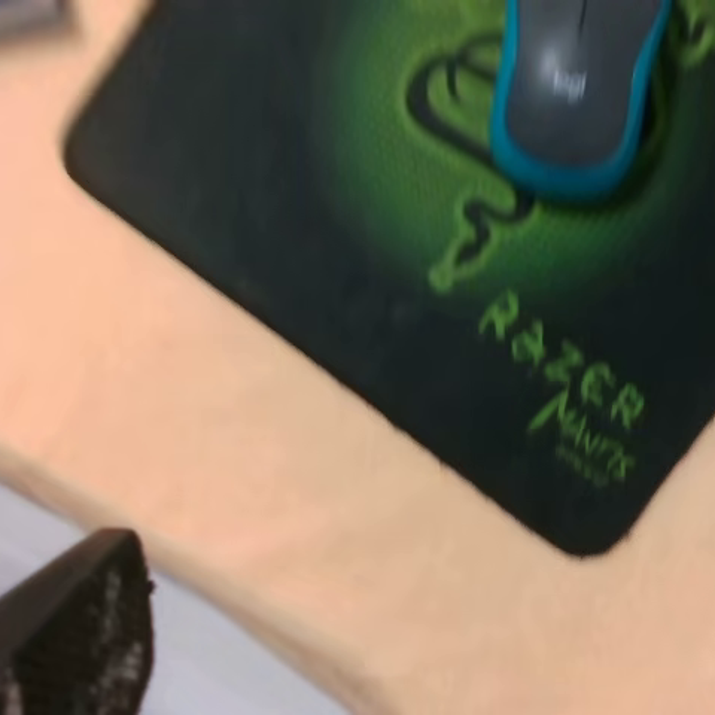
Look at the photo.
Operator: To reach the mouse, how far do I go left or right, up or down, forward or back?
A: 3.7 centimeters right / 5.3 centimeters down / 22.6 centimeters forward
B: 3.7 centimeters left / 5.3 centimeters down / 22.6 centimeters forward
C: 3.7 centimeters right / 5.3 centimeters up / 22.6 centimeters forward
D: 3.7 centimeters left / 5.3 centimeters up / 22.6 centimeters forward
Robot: C
